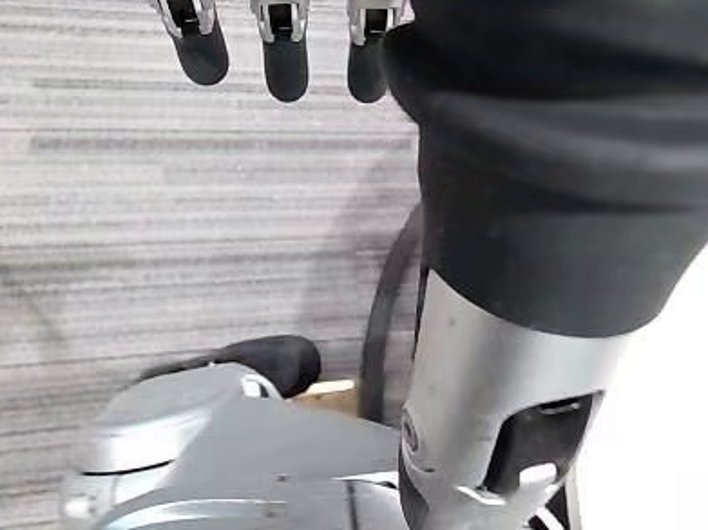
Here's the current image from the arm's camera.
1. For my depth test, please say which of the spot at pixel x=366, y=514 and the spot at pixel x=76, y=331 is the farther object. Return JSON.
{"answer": "spot at pixel x=76, y=331"}
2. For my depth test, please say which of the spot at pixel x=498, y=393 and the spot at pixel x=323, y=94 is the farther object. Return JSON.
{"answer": "spot at pixel x=323, y=94"}
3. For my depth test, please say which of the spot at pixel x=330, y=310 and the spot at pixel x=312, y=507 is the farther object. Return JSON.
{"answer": "spot at pixel x=330, y=310"}
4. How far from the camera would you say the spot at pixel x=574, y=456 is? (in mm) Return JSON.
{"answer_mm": 82}
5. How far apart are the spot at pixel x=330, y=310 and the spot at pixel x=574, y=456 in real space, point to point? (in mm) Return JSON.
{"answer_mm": 494}
